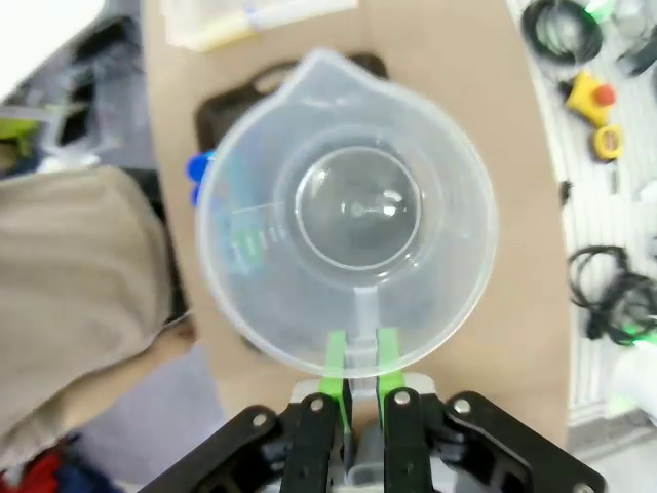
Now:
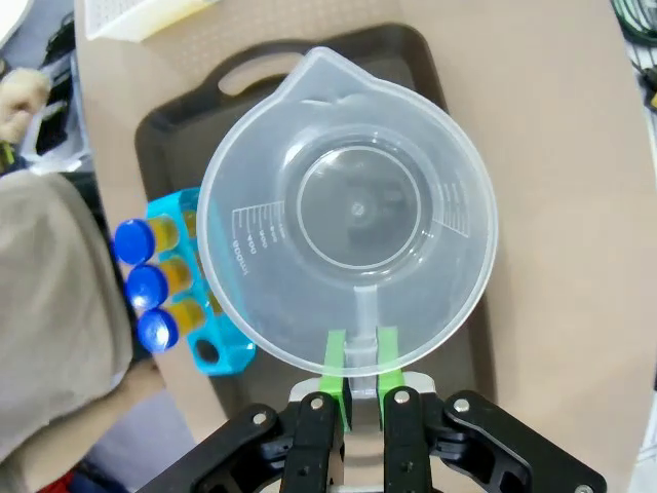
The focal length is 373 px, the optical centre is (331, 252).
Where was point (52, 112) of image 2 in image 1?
[77, 110]
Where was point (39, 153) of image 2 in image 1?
[59, 145]
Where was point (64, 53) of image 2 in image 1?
[93, 60]
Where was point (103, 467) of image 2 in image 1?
[91, 458]
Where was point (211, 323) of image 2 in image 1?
hidden
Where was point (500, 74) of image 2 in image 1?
[435, 85]
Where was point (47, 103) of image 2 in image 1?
[70, 101]
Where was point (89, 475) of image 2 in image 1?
[76, 465]
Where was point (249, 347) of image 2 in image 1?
hidden
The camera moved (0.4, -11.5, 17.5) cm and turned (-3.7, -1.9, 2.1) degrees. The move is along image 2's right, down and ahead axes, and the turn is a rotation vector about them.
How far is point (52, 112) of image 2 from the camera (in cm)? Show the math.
In image 1: (77, 110)
Lens distortion: too large to triangulate
Depth by eye: about 115.3 cm
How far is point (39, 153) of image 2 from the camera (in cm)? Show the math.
In image 1: (59, 145)
Lens distortion: too large to triangulate
Depth by eye: about 112.8 cm
